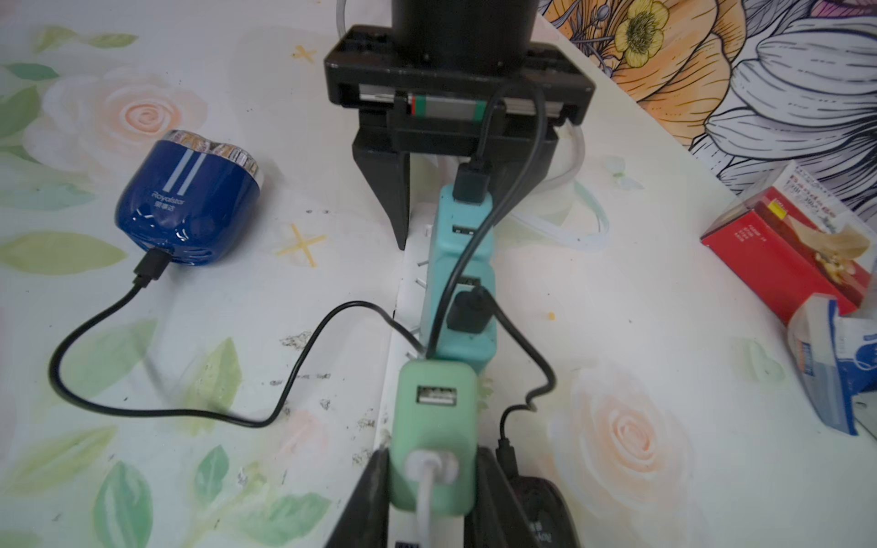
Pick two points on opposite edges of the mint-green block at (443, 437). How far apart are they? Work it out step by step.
Actual size ≈ 2.2 cm
Opposite edges: (392, 435), (477, 439)
Size in pixels = √((477 − 392)² + (439 − 435)²) = 85 px
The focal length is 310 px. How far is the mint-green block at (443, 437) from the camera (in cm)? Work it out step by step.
Distance from the camera = focal length × actual size / size in pixels = 310 × 2.2 / 85 = 8.0 cm
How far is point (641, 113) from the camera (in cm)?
36.7
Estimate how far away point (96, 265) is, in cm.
16.1
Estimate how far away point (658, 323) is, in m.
0.240
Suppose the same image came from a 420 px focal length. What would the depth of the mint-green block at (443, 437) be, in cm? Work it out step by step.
Distance from the camera = focal length × actual size / size in pixels = 420 × 2.2 / 85 = 10.9 cm
